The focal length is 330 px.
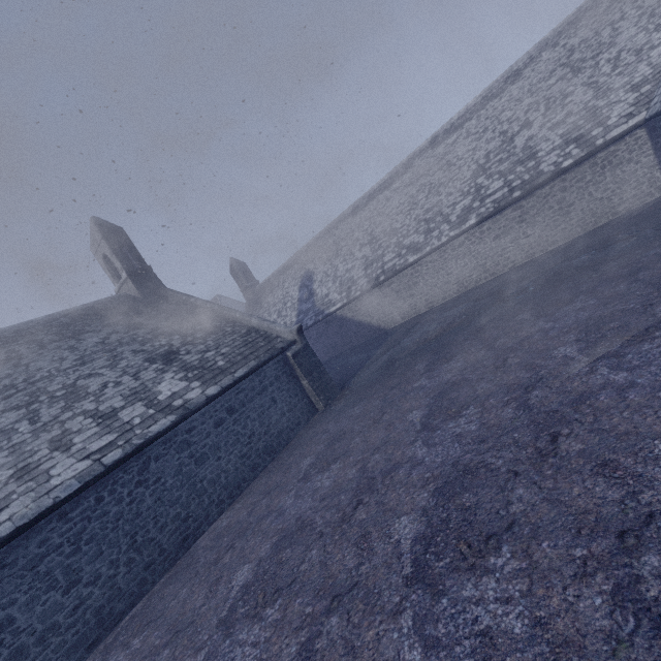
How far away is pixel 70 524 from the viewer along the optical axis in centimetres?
700

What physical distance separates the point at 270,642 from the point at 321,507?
237 cm

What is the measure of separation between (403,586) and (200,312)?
43.8 ft

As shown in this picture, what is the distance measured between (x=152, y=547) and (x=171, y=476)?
1556 millimetres

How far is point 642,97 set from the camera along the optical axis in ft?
40.9

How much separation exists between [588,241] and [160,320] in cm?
1746

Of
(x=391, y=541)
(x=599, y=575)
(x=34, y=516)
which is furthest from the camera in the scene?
(x=34, y=516)

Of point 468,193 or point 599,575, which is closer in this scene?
point 599,575

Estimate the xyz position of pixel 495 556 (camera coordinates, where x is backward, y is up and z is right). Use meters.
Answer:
(-3.58, -2.44, 1.78)

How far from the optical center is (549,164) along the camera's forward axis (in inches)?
565

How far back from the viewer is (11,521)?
6.44 metres

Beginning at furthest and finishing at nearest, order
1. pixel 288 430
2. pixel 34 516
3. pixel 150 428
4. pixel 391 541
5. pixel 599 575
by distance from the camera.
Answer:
pixel 288 430, pixel 150 428, pixel 34 516, pixel 391 541, pixel 599 575

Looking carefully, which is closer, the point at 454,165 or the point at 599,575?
the point at 599,575

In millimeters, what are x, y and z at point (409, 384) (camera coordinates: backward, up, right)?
(-9867, -1619, 2359)

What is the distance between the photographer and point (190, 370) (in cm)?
1108

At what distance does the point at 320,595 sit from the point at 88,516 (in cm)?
587

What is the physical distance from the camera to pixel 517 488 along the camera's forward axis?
166 inches

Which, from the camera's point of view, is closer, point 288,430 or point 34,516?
point 34,516

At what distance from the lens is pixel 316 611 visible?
14.0ft

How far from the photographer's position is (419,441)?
6609 mm

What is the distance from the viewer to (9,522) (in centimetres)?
642

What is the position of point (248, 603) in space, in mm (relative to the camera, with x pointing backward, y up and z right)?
(-5172, -4275, -1285)

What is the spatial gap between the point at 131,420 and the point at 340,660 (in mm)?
7773
